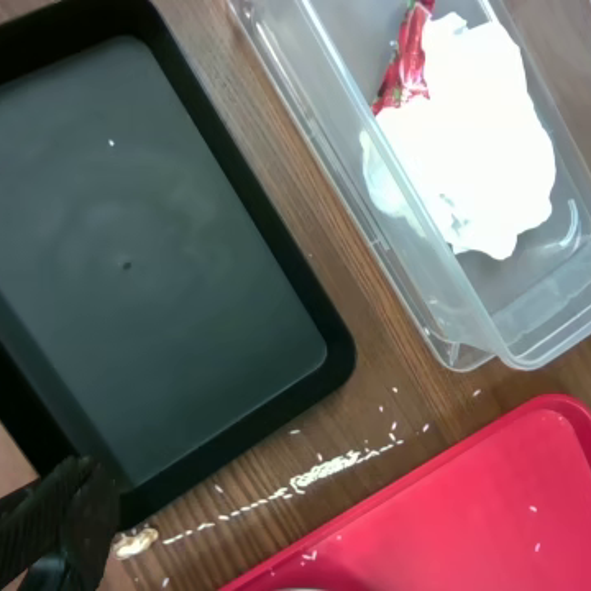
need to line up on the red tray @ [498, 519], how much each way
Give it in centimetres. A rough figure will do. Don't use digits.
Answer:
Right by ten centimetres and down by twenty-six centimetres.
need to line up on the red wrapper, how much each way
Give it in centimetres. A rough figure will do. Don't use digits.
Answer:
Right by two centimetres and up by four centimetres.
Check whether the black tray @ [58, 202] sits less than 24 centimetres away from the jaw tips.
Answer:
No.
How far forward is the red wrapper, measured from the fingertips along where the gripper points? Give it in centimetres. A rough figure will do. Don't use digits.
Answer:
Thirty-two centimetres.
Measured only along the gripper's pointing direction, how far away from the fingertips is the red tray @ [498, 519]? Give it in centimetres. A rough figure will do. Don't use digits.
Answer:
Twenty-two centimetres.
